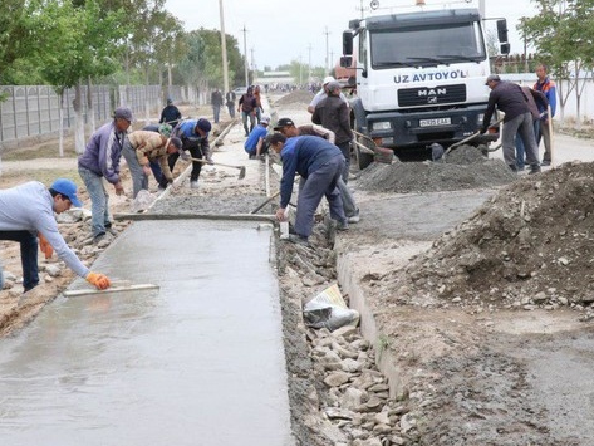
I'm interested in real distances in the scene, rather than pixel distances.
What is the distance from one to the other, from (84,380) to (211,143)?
22.4 m

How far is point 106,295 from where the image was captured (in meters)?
7.44

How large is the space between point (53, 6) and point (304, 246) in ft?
39.6

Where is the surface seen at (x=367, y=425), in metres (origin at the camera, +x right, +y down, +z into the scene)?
(0.41, 1.18, 5.54)

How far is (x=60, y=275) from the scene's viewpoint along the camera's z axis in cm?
955

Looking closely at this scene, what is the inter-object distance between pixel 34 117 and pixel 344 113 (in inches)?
858

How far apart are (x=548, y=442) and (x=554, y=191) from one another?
373cm

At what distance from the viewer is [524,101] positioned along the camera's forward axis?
47.2 ft

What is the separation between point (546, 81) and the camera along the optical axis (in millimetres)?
17391

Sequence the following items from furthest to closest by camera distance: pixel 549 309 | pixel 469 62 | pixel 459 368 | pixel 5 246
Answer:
pixel 469 62
pixel 5 246
pixel 549 309
pixel 459 368

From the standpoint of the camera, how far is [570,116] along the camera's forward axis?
3904cm

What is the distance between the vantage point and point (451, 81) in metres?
15.3

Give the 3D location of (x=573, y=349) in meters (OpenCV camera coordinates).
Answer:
(1.79, 0.82, 6.14)

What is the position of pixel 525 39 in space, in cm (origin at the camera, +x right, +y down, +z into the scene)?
(776, -623, 3199)

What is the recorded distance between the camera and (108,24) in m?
25.0

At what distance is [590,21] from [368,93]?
40.0ft

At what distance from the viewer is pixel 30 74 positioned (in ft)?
103

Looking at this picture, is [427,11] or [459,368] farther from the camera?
[427,11]

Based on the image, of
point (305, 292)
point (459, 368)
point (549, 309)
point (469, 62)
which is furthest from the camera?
point (469, 62)

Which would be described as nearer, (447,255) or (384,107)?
(447,255)

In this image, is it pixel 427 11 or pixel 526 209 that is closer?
pixel 526 209

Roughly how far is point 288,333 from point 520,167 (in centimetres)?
1030

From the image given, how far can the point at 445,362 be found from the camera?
600cm
